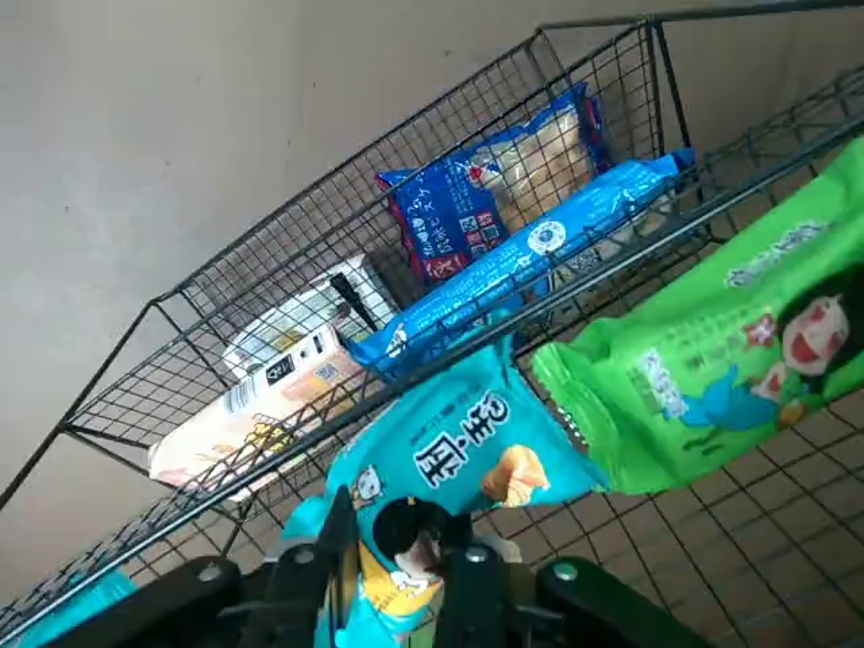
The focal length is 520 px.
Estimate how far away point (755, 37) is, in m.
0.453
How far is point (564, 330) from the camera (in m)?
0.345
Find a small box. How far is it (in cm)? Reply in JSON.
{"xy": [258, 407], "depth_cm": 32.7}
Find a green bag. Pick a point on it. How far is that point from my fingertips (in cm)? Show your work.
Where the fingertips would meet: at (405, 509), depth ≈ 15.6 cm
Green bag: at (729, 351), depth ≈ 12.7 cm
Forward = object depth − fingertip depth = 12.7 − 15.6 = -2.9 cm
Right of the fingertips ≈ 8.1 cm
Down from the fingertips ≈ -4.8 cm
Distance = √(forward² + right² + down²) = √((-2.9)² + 8.1² + (-4.8)²) = 9.9 cm
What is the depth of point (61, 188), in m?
0.487
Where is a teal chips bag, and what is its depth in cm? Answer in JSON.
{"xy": [459, 447], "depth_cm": 13.3}
